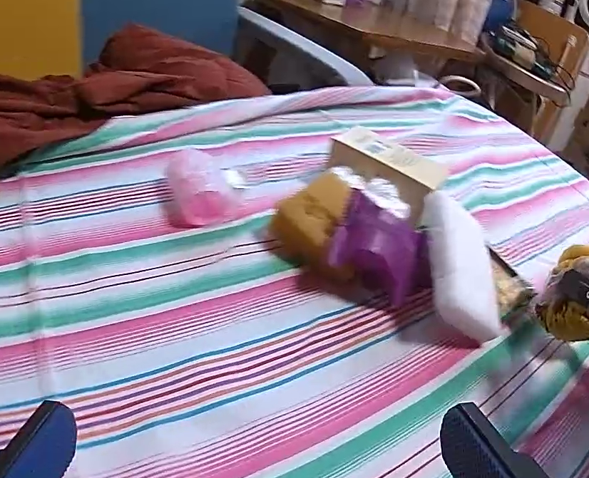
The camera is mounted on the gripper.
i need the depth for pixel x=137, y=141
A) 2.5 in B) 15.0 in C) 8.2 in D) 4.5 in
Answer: B
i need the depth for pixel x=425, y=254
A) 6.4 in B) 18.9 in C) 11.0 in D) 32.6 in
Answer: C
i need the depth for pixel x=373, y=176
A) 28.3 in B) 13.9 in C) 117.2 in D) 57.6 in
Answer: B
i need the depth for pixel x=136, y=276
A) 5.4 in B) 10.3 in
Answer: B
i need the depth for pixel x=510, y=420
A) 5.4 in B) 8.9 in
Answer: B
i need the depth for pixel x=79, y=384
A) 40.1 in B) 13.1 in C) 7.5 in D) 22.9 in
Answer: C
